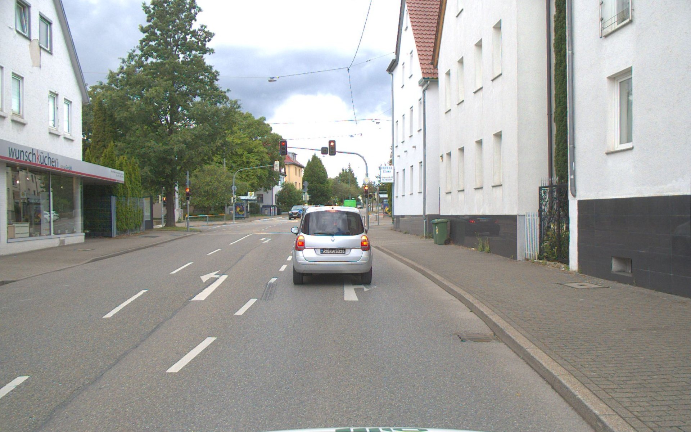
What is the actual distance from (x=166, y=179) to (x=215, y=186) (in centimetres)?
2367

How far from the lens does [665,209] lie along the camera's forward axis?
9.45m

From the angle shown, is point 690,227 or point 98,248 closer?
point 690,227

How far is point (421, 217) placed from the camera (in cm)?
2858

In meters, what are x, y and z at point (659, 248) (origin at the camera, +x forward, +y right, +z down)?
(9.66, 5.12, 0.57)

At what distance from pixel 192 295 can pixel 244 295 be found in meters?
1.02

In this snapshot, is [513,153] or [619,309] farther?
[513,153]

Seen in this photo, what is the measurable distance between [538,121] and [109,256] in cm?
1503

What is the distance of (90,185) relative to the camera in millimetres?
30993

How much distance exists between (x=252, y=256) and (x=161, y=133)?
2633 cm

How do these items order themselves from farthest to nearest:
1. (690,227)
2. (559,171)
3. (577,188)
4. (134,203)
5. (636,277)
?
(134,203) > (559,171) > (577,188) > (636,277) > (690,227)

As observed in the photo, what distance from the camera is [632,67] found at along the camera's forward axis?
10.4 m

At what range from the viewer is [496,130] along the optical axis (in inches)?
679

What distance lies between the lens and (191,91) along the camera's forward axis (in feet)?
150

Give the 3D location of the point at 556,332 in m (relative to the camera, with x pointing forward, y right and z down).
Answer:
(6.89, 2.44, 1.35)

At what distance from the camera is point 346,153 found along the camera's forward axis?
41.6 m

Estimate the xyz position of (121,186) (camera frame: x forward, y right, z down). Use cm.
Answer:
(3233, -1277, -139)

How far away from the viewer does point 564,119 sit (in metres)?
13.8

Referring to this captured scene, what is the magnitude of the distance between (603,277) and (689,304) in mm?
3043

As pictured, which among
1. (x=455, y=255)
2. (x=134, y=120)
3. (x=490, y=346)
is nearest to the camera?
(x=490, y=346)

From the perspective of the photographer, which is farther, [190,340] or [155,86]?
[155,86]

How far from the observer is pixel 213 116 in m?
43.1

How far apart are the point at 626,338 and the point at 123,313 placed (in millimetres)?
6933
